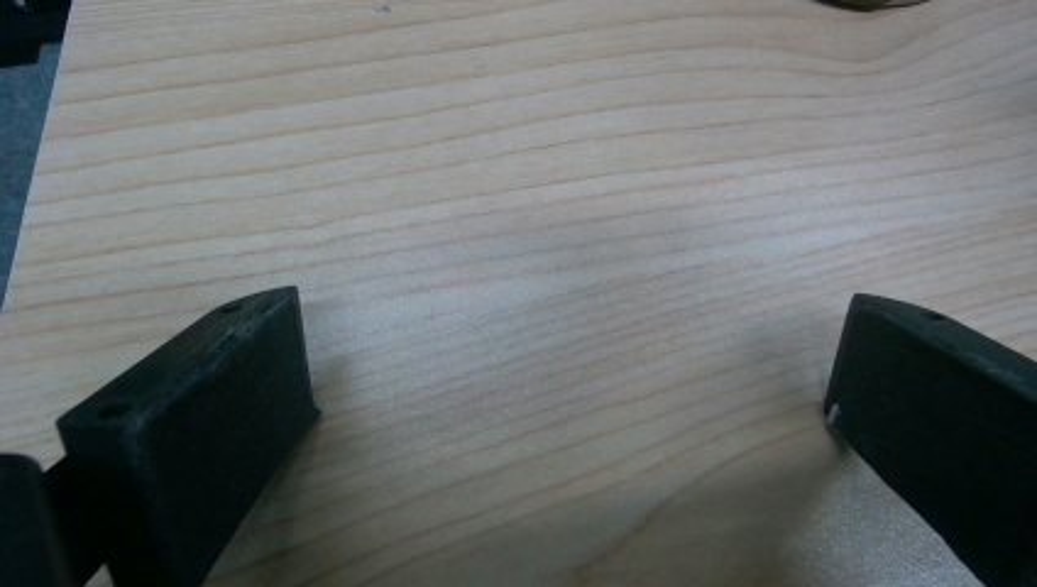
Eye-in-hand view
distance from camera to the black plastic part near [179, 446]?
About 6 centimeters from the camera.

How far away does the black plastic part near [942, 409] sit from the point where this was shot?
Maybe 7 centimeters.

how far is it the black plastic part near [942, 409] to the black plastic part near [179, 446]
The distance is about 10 centimeters.

